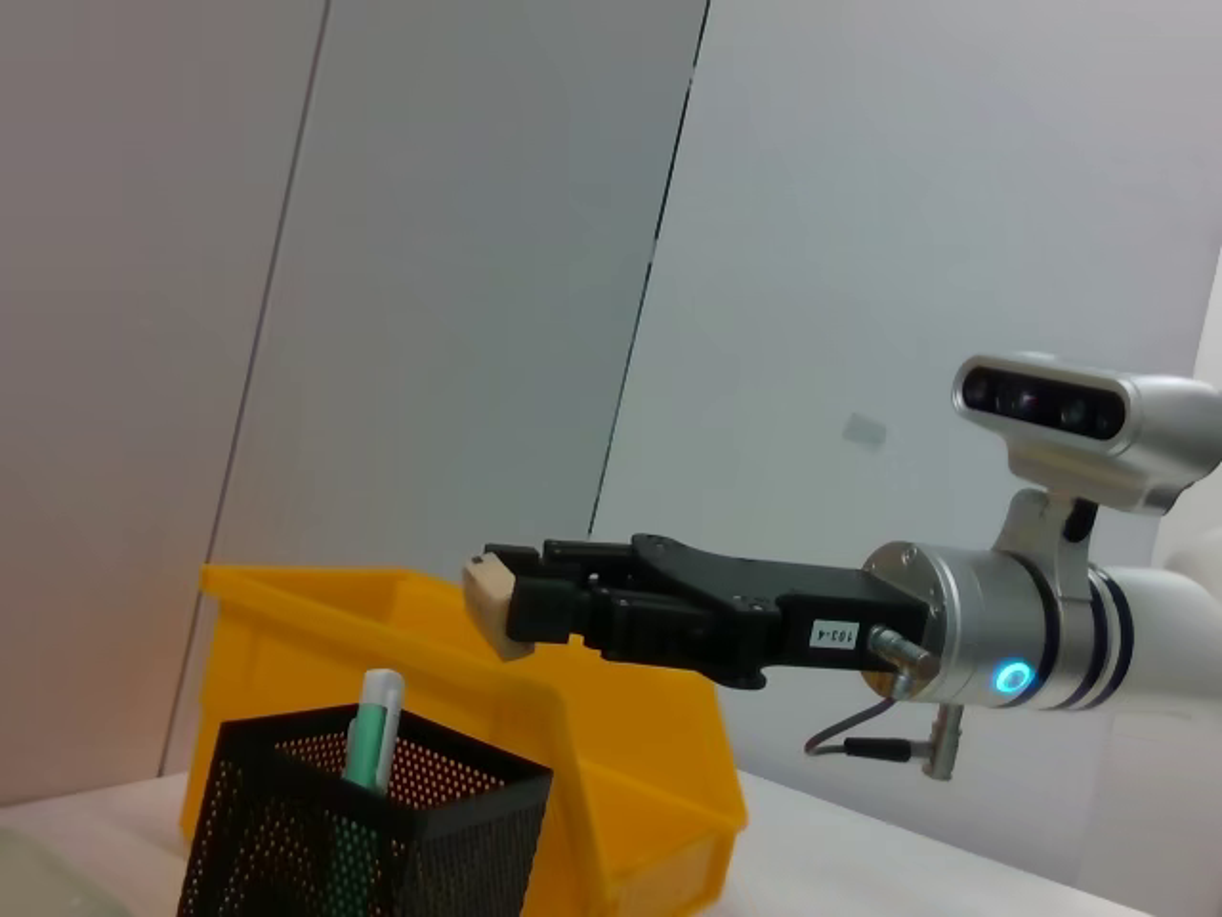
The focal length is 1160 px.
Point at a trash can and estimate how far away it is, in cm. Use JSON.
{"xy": [611, 767], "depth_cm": 54.6}
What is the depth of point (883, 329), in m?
0.888
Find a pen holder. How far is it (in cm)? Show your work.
Position in the image: (365, 833)
Edges: (201, 810), (543, 810)
Span in pixels = 543 - 201 = 342 px
Actual span ≈ 9.7 cm
Depth = focal length × actual span / span in pixels = 1160 × 9.7 / 342 = 32.9 cm
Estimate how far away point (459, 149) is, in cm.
69.8
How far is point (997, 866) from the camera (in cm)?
77.1
